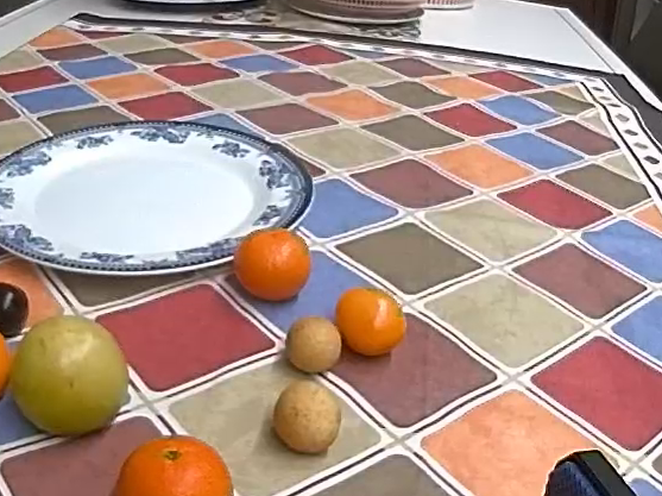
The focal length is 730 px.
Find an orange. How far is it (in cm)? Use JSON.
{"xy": [175, 484], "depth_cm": 23.4}
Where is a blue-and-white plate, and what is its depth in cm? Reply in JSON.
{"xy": [136, 194], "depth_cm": 47.7}
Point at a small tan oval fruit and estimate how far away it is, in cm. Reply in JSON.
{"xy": [307, 419], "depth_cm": 27.7}
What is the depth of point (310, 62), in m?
0.779
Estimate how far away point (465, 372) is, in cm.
33.2
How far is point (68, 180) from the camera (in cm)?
49.2
